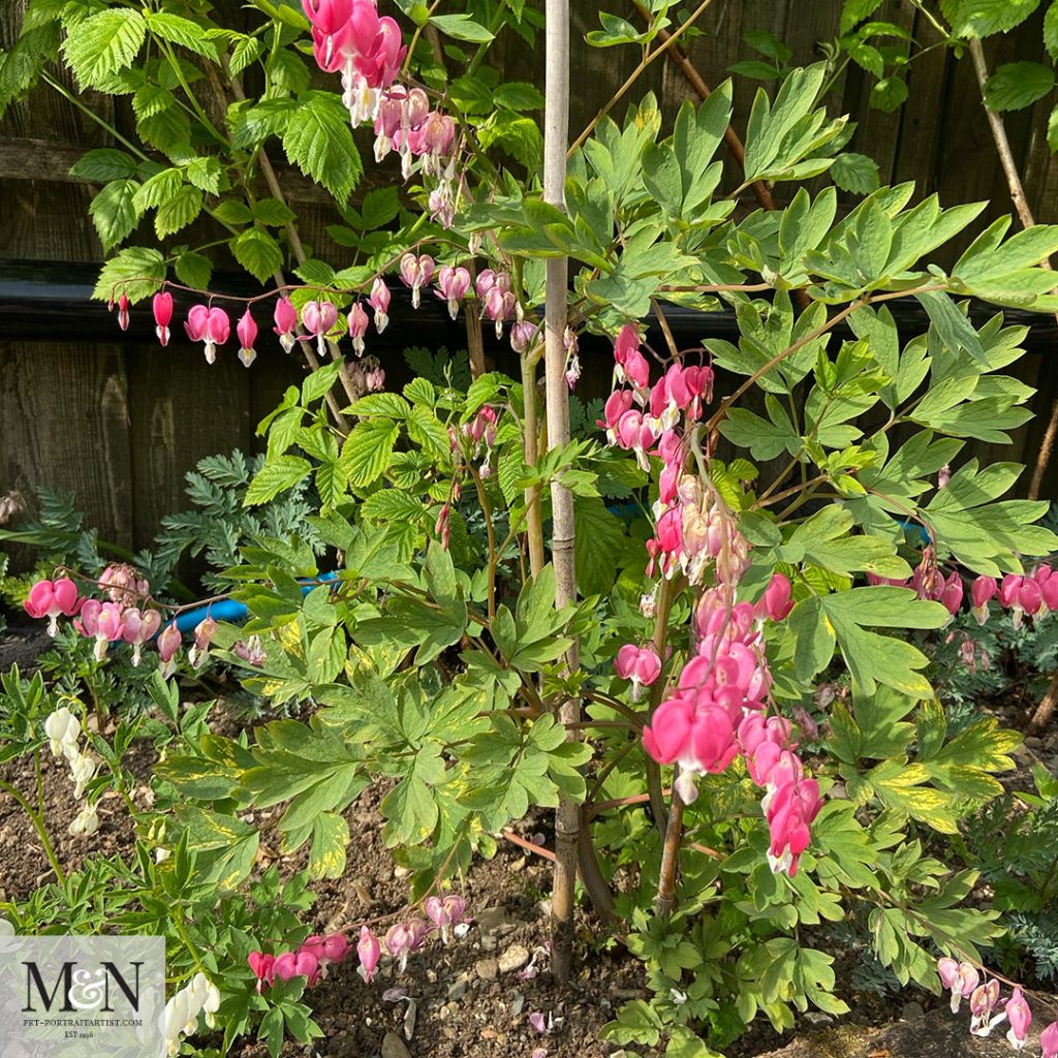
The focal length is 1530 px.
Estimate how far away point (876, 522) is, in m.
0.61
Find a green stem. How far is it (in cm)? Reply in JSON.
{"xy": [93, 116], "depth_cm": 86.0}
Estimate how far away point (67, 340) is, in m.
0.95
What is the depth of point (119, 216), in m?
0.86
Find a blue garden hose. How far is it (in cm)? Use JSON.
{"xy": [240, 610], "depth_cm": 96.1}
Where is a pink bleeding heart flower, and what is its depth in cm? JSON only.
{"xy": [791, 822], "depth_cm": 53.6}
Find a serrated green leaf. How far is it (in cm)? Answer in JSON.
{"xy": [323, 143], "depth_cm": 79.4}
